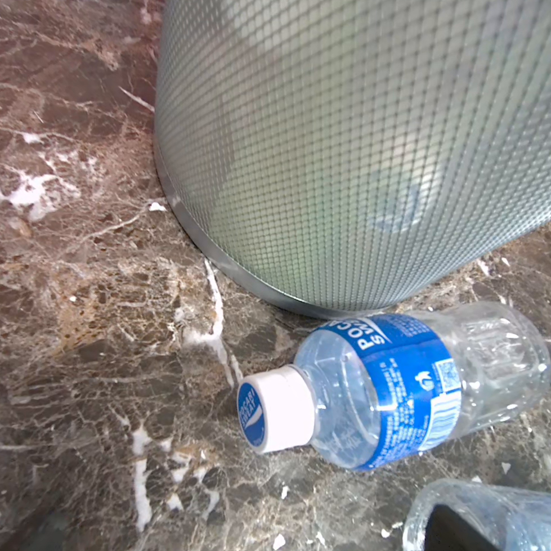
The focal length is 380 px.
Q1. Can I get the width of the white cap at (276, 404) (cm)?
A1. 3.3 centimetres

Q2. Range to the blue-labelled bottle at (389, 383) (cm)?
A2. 15.1 centimetres

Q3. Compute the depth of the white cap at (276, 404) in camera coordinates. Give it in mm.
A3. 148 millimetres

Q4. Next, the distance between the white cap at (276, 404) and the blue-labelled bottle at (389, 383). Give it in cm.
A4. 4.6 centimetres

